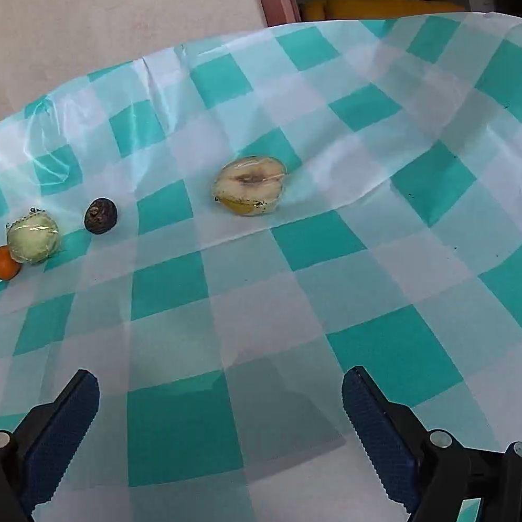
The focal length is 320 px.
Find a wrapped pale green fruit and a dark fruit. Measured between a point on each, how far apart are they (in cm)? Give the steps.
Wrapped pale green fruit: at (33, 238), depth: about 30.0 cm
Dark fruit: at (100, 214), depth: about 31.2 cm
Difference in the image plane: about 7.9 cm
Depth difference = 31.2 - 30.0 = 1.2 cm
Distance = sqrt(difference in the image plane^2 + depth difference^2) = sqrt(7.9^2 + 1.2^2) = 8.0 cm
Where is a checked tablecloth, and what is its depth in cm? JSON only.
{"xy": [403, 262], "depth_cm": 18.8}
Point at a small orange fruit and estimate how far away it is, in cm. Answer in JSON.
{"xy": [4, 262], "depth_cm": 30.2}
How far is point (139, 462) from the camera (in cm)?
13.7
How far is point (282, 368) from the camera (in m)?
0.158
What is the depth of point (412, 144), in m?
0.214
